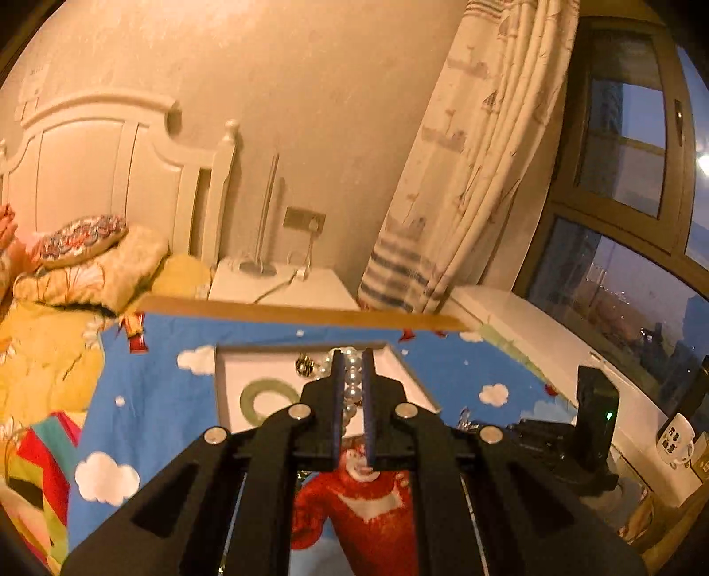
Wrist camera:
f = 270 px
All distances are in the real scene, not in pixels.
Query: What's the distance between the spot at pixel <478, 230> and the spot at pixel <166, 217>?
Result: The distance is about 112.7 cm.
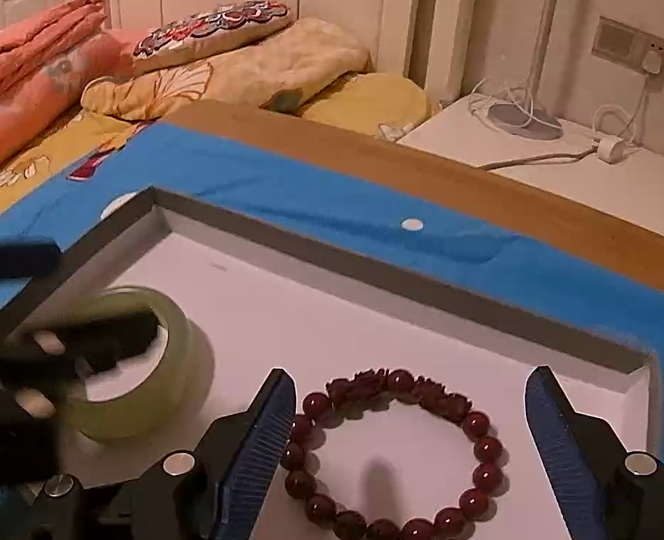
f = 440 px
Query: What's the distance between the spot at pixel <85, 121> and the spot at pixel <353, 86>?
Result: The distance is about 62.7 cm.
